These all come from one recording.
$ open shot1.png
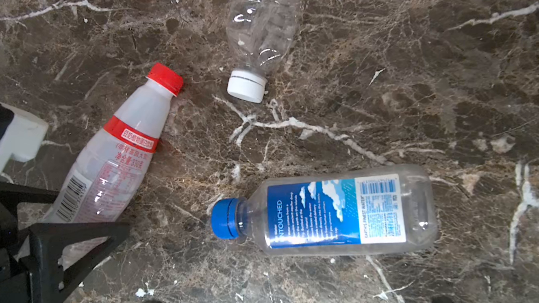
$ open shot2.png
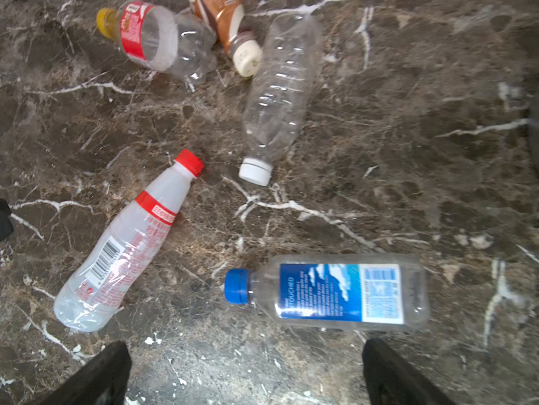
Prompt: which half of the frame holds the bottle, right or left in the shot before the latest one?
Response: right

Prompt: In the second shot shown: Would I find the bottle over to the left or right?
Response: left

